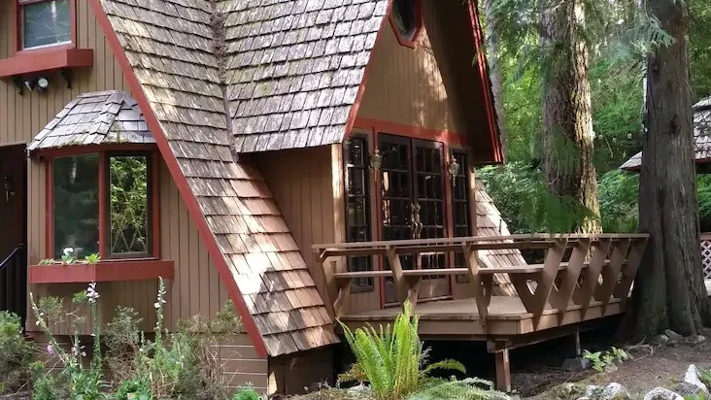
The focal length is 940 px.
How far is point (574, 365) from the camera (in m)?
9.844
